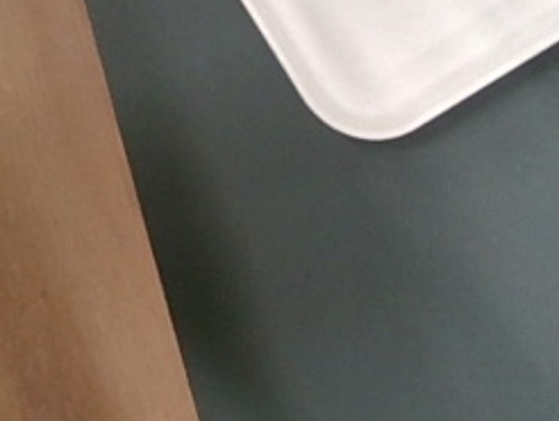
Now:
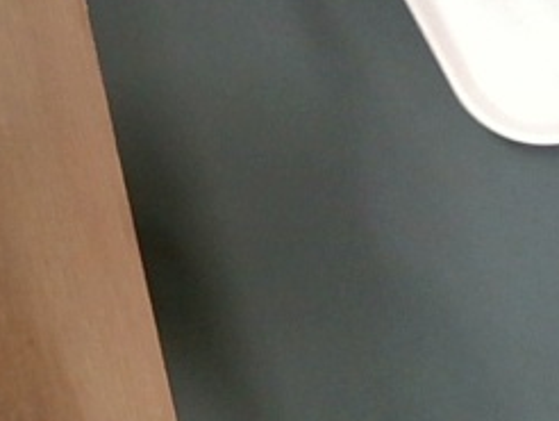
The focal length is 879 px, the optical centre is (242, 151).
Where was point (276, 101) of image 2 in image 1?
[157, 119]
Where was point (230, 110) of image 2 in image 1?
[120, 130]
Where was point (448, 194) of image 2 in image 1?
[310, 191]
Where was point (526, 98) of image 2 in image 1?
[363, 99]
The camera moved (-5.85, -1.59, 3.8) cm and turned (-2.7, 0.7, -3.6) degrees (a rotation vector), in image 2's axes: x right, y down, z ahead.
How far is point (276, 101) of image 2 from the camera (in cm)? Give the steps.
Same point in image 1: (157, 119)
Lens distortion: small
Corrected for the turn = (157, 119) rotated by (2.7, -0.7, 3.6) degrees = (149, 72)
Shift in x = 149 - 276 = -127 px
Pixels from centre = 149 - 242 = -93 px
Depth = (focal length * move right - pixels from centre * move ahead) / shift = (879 * (-5.85) - (-93) * 3.8) / (-127) = (-5142.15 - (-353.4)) / (-127) = -4788.75 / (-127) = 37.7 cm
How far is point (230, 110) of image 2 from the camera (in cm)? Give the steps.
Same point in image 1: (120, 130)
Lens distortion: small
Corrected for the turn = (120, 130) rotated by (2.7, -0.7, 3.6) degrees = (112, 80)
Shift in x = 112 - 230 = -118 px
Pixels from centre = 112 - 242 = -130 px
Depth = (focal length * move right - pixels from centre * move ahead) / shift = (879 * (-5.85) - (-130) * 3.8) / (-118) = (-5142.15 - (-494)) / (-118) = -4648.15 / (-118) = 39.4 cm
